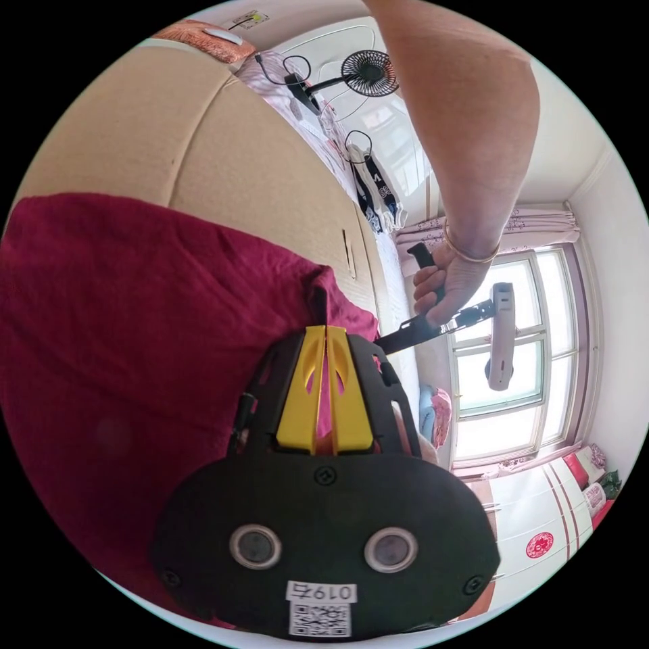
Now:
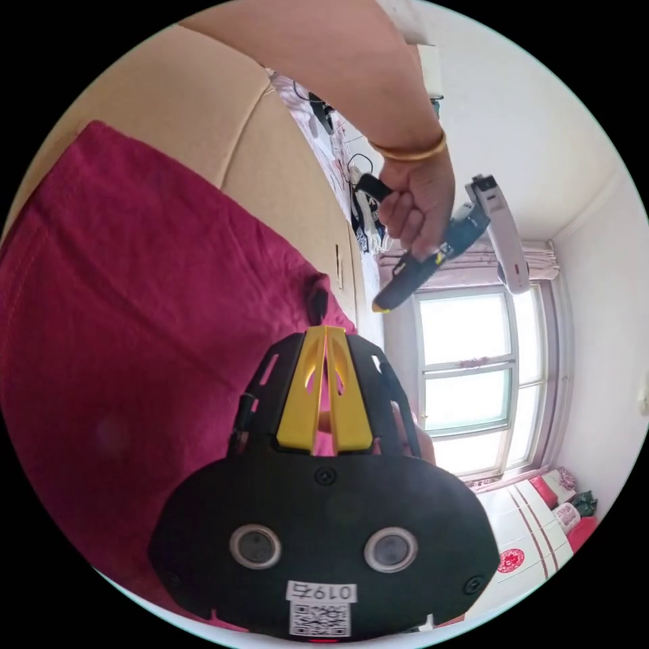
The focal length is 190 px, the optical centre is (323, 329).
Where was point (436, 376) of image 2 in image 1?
[467, 353]
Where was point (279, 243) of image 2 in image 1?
[257, 246]
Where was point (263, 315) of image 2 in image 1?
[247, 336]
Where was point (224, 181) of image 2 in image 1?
[175, 190]
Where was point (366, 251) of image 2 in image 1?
[380, 230]
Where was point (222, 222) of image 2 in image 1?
[171, 242]
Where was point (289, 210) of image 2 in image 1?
[271, 202]
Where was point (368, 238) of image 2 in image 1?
[379, 217]
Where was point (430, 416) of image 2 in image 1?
[464, 395]
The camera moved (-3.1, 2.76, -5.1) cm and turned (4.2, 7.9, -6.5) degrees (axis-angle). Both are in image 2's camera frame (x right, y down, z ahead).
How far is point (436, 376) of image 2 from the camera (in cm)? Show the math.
Same point in image 1: (467, 353)
Lens distortion: too large to triangulate
Estimated depth ≈ 307.1 cm
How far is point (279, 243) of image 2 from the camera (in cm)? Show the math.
Same point in image 1: (257, 246)
Lens distortion: too large to triangulate
Estimated depth ≈ 23.9 cm
